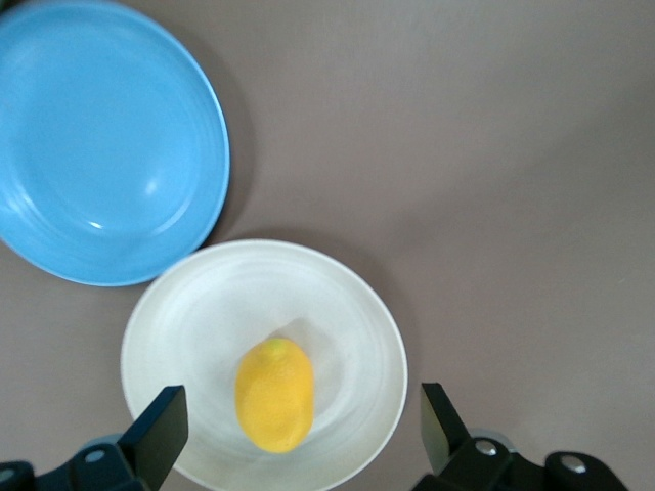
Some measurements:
camera-to-pixel (85, 148) distance (m): 0.30
estimated 3D distance, pixel (255, 283) to pixel (528, 95) (m): 0.25
camera depth of pixel (516, 270) (m): 0.32
depth of pixel (528, 95) (m): 0.29
depth to pixel (214, 62) (m): 0.29
pixel (360, 255) camera range (m): 0.32
depth at pixel (18, 246) (m): 0.30
